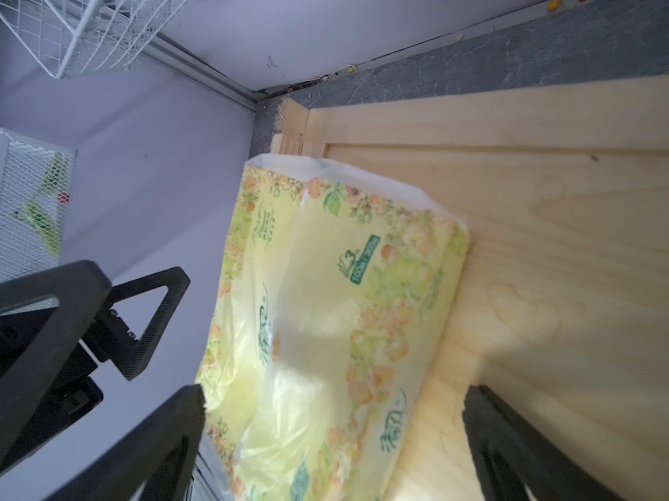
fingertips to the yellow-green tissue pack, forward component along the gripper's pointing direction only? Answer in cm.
2.0cm.
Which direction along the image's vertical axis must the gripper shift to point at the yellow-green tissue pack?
Up.
